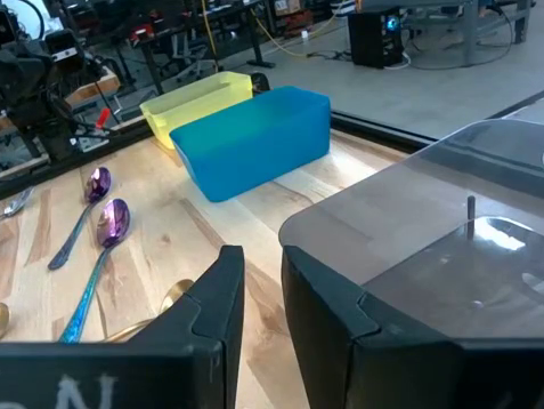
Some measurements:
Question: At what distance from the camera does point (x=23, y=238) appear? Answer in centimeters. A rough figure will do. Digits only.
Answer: 42

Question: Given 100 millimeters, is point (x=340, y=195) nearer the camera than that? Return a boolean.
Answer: False

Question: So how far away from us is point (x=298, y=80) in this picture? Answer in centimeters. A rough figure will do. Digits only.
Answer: 320

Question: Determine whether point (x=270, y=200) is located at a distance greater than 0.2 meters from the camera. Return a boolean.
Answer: True

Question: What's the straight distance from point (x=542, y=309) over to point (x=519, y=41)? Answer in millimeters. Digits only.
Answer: 3251

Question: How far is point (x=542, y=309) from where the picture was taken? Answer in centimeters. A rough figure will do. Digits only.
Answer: 23

